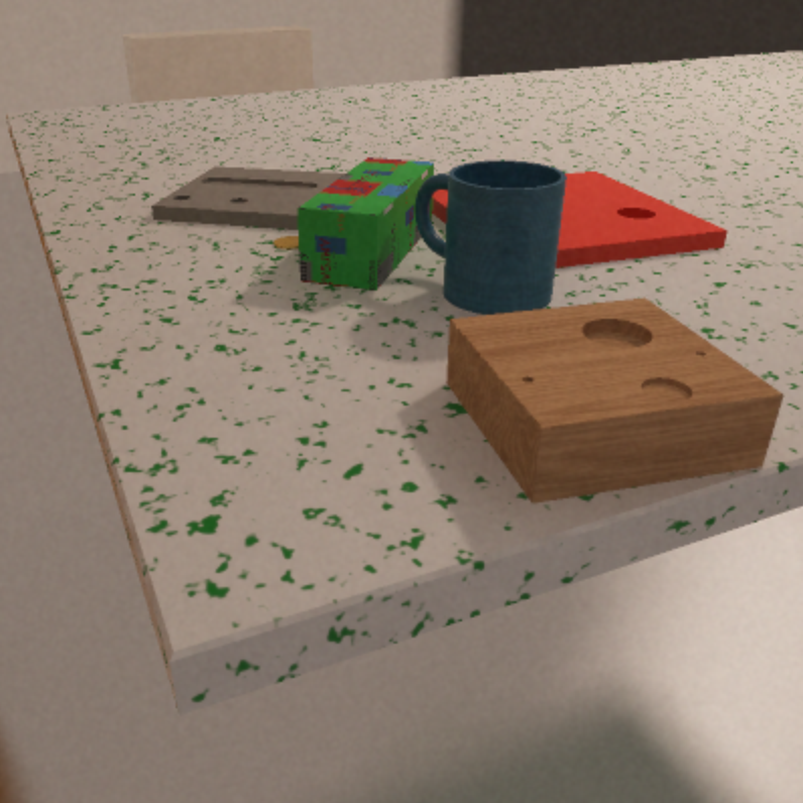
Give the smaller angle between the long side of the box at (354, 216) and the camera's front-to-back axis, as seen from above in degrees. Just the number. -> 16
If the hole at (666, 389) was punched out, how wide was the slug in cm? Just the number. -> 2.0
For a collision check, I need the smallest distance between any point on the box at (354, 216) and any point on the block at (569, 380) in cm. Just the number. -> 13.0
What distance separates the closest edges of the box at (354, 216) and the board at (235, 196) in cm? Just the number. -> 0.8
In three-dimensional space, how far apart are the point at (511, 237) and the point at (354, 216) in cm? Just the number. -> 10.1
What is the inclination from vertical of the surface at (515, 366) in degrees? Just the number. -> 90
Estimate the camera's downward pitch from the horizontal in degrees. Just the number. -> 30
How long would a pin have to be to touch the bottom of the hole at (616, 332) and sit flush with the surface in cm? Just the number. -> 0.7
